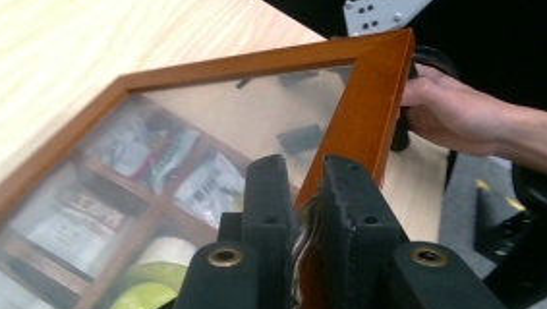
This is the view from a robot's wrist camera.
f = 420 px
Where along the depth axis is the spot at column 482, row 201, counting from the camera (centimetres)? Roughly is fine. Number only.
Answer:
166
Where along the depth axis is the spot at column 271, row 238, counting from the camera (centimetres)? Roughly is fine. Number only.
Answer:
8
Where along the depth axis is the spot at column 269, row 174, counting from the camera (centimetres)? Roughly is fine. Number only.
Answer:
10
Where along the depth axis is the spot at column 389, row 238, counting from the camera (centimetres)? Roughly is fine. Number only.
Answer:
8
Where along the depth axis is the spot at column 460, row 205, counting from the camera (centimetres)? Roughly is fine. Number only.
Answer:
161
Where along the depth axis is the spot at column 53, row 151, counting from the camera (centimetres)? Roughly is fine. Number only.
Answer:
26
